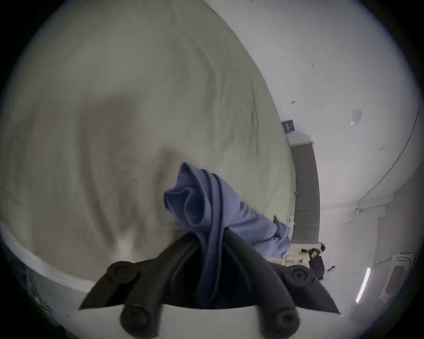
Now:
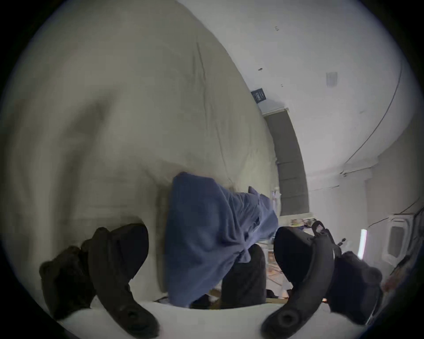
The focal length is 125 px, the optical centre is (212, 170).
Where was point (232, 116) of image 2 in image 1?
[262, 154]
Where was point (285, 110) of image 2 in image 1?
[311, 142]
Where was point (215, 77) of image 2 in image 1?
[254, 121]
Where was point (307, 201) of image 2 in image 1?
[317, 232]
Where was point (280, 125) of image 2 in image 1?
[304, 157]
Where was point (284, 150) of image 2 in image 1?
[304, 182]
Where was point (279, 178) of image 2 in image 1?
[295, 208]
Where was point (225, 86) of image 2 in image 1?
[260, 127]
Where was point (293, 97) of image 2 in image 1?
[319, 130]
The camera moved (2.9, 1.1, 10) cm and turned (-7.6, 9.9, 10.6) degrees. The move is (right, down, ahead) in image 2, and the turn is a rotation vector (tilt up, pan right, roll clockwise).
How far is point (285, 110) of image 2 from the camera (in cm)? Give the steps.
In image 1: (311, 142)
Lens distortion: too large to triangulate
Depth by eye ~ 121.8 cm
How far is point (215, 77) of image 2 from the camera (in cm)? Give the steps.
In image 1: (254, 121)
Lens distortion: too large to triangulate
Depth by eye ~ 25.4 cm
